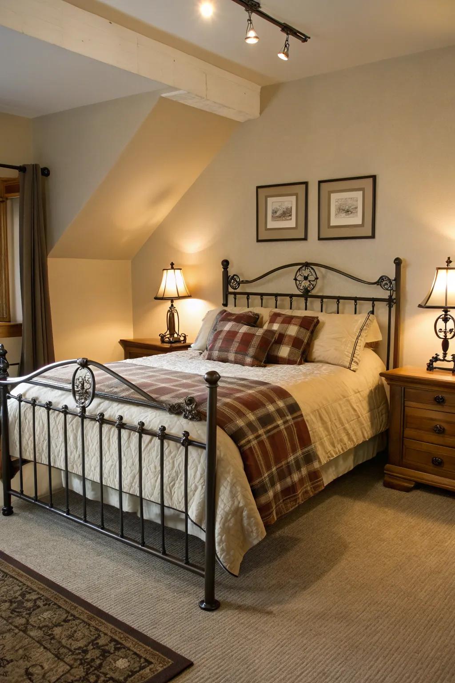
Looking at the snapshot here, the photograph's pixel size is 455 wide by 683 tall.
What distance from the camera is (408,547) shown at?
2.70 meters

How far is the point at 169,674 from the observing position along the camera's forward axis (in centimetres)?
184

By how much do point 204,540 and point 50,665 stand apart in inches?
27.5

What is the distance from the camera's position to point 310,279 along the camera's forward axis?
4.24 meters

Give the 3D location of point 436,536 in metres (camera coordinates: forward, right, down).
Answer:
(2.81, 1.01, 0.94)

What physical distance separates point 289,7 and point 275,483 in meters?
2.30

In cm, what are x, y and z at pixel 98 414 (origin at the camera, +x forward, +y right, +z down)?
(262, -58, 33)

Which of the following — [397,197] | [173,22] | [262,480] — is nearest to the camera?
[262,480]

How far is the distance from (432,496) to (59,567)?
2.05m

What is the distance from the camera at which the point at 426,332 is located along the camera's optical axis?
3730 mm

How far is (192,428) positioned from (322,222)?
2287 mm

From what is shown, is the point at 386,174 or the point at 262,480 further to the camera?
the point at 386,174

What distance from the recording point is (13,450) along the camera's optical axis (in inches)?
122

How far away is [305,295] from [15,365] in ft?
7.75

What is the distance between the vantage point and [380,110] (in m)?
3.80

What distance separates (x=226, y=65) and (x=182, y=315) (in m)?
2.08

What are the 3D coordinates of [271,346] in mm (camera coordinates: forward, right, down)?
(3699, 278, 32)

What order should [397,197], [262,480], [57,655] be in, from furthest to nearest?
1. [397,197]
2. [262,480]
3. [57,655]

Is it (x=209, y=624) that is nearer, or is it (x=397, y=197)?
(x=209, y=624)

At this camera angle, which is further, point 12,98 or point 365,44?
point 12,98

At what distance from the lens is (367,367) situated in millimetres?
3658

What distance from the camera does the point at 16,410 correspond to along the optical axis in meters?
3.06

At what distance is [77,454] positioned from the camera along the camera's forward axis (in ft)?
9.16
